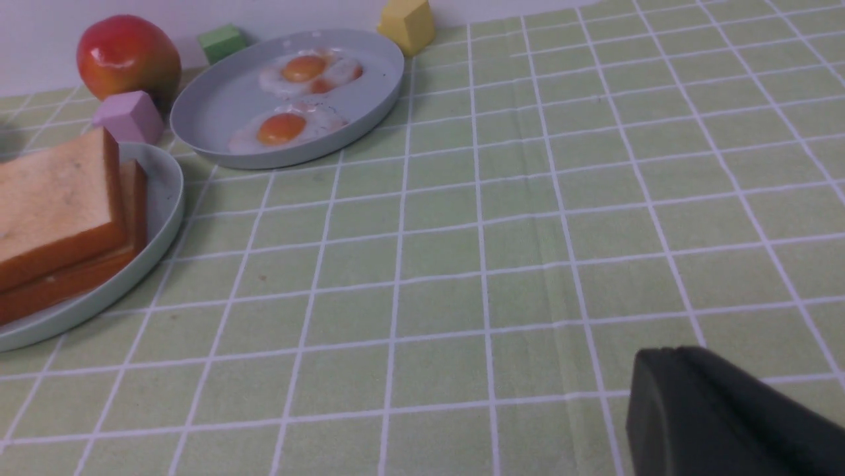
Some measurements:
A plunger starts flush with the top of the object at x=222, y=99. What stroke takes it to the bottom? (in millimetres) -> Around 17 millimetres.
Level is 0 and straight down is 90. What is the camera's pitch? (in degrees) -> Around 42 degrees.
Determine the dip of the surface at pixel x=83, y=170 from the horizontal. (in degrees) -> Around 3 degrees.
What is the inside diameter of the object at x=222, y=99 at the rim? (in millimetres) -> Around 175 millimetres.
